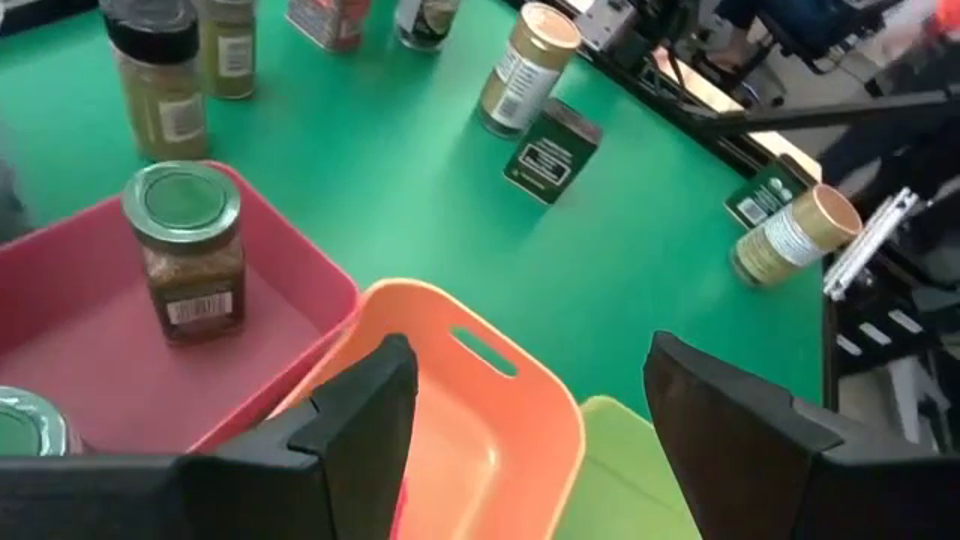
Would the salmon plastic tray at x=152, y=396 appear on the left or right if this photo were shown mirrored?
Right.
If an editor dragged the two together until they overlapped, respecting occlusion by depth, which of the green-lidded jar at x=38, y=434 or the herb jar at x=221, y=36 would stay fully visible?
The green-lidded jar.
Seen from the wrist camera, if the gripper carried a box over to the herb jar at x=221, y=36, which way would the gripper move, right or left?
Left.
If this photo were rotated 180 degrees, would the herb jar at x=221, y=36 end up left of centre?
No.
